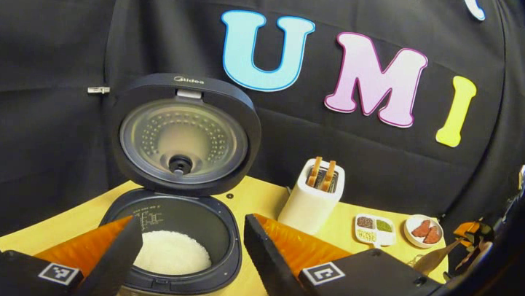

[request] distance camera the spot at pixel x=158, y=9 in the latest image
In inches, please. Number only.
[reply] 27.9
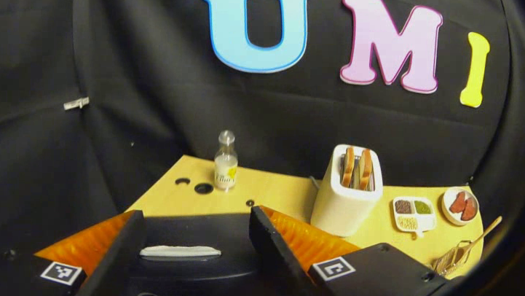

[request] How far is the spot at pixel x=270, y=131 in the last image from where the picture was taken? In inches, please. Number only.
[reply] 28.9
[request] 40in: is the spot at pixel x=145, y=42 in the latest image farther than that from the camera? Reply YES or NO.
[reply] NO
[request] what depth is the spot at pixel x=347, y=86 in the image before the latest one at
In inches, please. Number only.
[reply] 29.5
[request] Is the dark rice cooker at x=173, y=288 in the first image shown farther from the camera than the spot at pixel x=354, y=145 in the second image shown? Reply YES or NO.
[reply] NO
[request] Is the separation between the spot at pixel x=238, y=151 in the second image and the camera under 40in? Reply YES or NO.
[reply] YES
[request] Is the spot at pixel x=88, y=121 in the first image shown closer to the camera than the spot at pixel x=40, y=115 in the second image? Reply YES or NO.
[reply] NO
